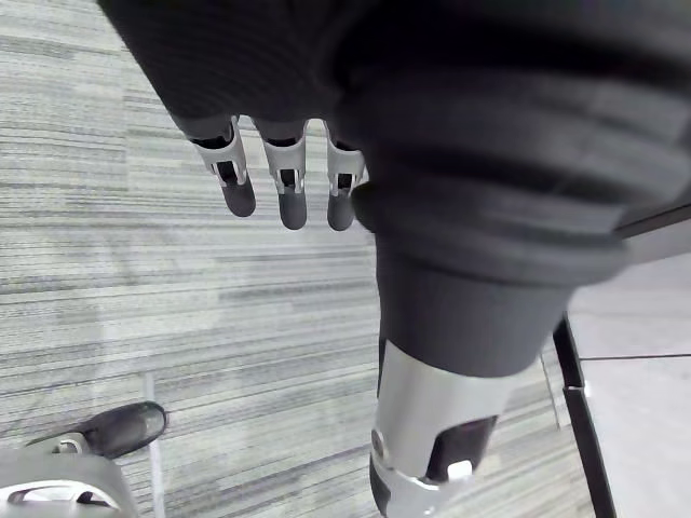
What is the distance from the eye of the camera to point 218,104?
0.276 feet

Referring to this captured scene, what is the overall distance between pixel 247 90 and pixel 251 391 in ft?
1.864

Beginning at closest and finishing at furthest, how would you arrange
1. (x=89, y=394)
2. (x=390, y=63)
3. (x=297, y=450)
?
(x=390, y=63) < (x=89, y=394) < (x=297, y=450)

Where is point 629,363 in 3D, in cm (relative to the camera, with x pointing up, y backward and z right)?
(-24.6, -82.8, 70.6)

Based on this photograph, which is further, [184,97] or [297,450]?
[297,450]

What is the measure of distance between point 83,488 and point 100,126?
0.568 metres

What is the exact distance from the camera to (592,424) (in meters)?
0.913

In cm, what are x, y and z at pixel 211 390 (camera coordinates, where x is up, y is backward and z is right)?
(-20.2, -53.4, -23.4)

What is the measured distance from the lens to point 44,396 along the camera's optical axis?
1.452 feet

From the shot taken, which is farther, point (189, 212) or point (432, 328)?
point (189, 212)

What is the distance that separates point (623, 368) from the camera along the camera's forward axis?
2.759 ft

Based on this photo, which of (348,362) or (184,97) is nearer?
(184,97)

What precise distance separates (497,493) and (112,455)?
763 mm

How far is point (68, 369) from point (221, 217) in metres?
0.321

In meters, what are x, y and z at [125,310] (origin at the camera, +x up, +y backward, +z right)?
(-0.067, -0.507, -0.355)

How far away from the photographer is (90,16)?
0.579 m

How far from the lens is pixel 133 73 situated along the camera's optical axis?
0.591 metres

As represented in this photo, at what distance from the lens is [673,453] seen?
749 mm

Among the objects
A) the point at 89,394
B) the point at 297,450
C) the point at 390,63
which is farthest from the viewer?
the point at 297,450

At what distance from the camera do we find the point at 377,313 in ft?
2.298

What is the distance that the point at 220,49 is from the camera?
0.206 ft

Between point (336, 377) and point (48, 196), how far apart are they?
55.5cm

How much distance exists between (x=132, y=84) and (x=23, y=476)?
2.068 ft
